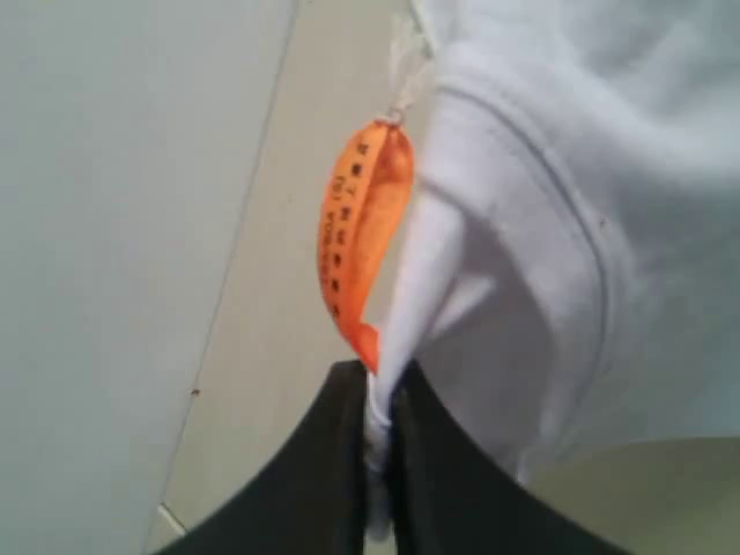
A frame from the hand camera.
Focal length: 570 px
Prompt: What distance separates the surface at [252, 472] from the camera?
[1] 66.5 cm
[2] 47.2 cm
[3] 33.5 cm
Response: [2] 47.2 cm

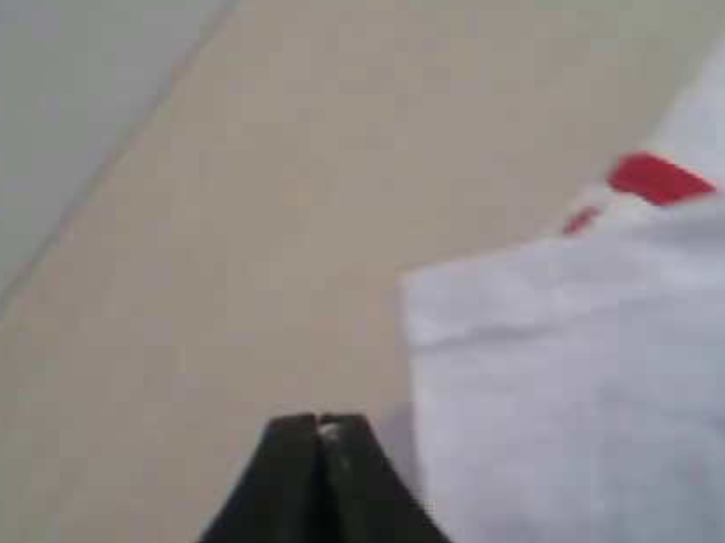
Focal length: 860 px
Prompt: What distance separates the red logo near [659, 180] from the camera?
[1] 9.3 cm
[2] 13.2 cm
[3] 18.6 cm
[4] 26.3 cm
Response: [4] 26.3 cm

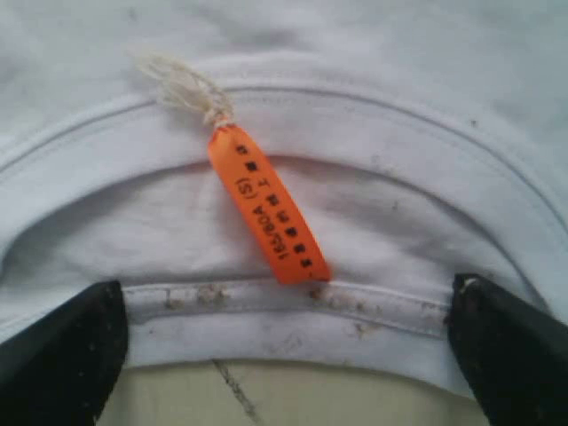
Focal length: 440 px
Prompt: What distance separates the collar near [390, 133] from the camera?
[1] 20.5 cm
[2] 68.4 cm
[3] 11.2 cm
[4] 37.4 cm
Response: [3] 11.2 cm

